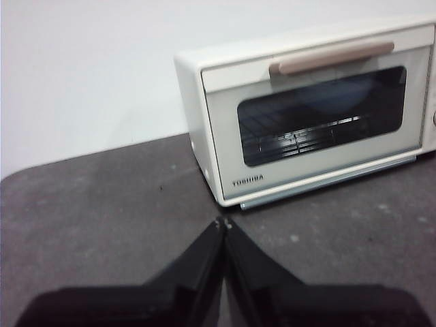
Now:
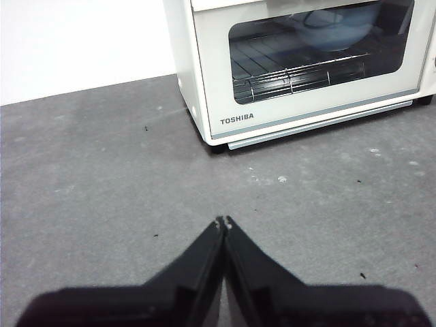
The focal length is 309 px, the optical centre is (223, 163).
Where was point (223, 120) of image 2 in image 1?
[235, 182]
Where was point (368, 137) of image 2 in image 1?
[377, 193]
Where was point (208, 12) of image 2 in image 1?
[218, 93]
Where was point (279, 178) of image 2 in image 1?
[291, 238]
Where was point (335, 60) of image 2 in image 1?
[338, 122]
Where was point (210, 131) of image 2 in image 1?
[222, 193]
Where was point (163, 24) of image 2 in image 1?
[177, 90]
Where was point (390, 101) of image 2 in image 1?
[394, 157]
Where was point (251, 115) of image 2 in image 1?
[261, 176]
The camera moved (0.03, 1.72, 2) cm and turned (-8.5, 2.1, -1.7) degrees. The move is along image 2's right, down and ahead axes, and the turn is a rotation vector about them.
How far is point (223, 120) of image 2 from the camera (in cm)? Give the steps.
Same point in image 1: (235, 182)
Lens distortion: small
Without the rotation = (235, 182) rotated by (8.5, -2.1, 1.7) degrees = (224, 136)
Parallax in y = 136 - 120 = 16 px
Pixels from centre = 136 - 163 = -27 px
Depth = (focal length · move down - pixels from centre · move ahead) / parallax = (309 · 1.72 - (-27) · 2) / 16 = (531.48 - (-54)) / 16 = 585.48 / 16 = 36.6 cm
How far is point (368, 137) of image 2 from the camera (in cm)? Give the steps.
Same point in image 1: (377, 193)
Lens distortion: small
Without the rotation = (377, 193) rotated by (8.5, -2.1, 1.7) degrees = (362, 151)
Parallax in y = 151 - 137 = 14 px
Pixels from centre = 151 - 163 = -12 px
Depth = (focal length · move down - pixels from centre · move ahead) / parallax = (309 · 1.72 - (-12) · 2) / 14 = (531.48 - (-24)) / 14 = 555.48 / 14 = 39.7 cm
